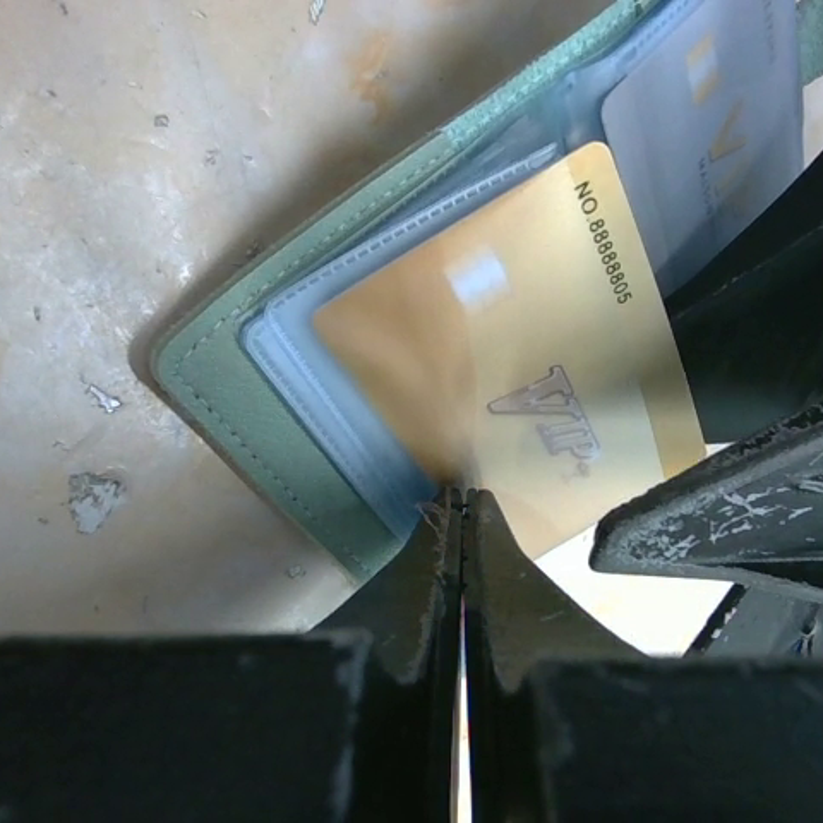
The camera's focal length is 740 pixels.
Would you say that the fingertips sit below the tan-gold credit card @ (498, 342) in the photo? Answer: yes
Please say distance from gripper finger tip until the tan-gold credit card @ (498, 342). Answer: 3.9 cm
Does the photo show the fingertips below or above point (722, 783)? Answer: above
